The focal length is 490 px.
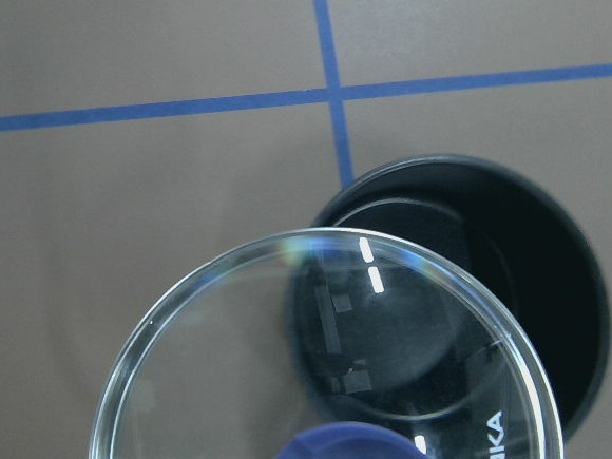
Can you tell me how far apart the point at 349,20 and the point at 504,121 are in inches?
5.30

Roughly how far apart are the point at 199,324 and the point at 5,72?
23.5 cm

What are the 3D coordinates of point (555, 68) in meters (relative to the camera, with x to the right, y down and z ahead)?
(0.185, -0.120, 0.362)

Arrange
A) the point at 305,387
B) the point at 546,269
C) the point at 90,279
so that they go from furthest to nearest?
the point at 90,279, the point at 546,269, the point at 305,387

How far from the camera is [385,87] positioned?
35.1 cm

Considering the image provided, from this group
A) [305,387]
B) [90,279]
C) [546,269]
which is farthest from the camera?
[90,279]

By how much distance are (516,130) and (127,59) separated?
0.282 m

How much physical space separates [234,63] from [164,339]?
8.06 inches

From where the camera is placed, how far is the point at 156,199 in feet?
1.095

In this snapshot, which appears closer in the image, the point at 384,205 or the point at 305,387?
the point at 305,387

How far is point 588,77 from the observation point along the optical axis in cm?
36.4

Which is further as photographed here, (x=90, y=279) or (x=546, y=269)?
(x=90, y=279)

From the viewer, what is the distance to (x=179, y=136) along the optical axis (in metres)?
0.338

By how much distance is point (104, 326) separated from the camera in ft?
1.069

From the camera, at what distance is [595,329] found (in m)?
0.274

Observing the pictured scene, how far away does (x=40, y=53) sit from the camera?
1.097 ft

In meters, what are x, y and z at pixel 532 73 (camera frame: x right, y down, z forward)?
(0.167, -0.115, 0.361)

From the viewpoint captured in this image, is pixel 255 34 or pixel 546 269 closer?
pixel 546 269

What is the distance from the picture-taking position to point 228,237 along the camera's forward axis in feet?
1.101

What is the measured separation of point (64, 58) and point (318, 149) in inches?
7.29

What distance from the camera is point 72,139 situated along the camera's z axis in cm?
33.2

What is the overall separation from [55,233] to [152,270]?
0.069 meters

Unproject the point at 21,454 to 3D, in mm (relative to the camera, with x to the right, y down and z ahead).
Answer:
(-184, 146, 317)
